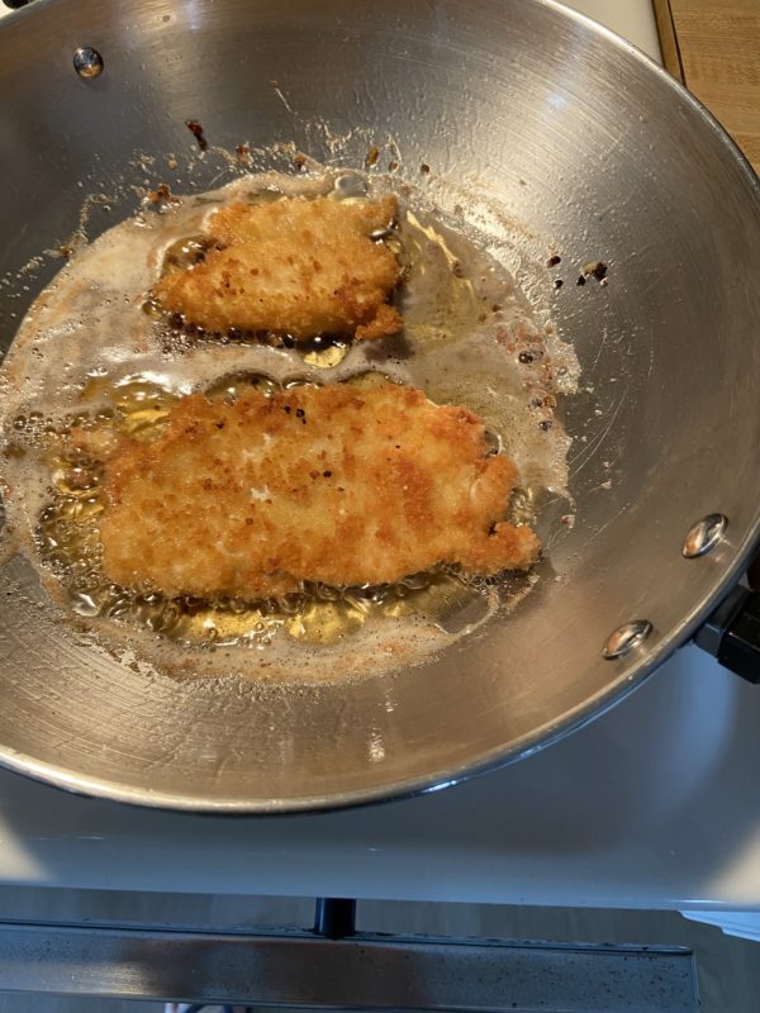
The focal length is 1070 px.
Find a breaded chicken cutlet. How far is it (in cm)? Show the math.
Position in the image: (309, 494)
Edge pixels: (108, 505), (514, 479)
Size in the image = √((514 - 108)² + (505 - 479)²) = 407 px
Real size ≈ 16.5 cm
Depth = focal length · real size / size in the image = 1070 · 16.5 / 407 = 43.4 cm
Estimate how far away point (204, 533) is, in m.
0.428
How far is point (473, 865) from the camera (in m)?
0.371
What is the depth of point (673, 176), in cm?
45.0
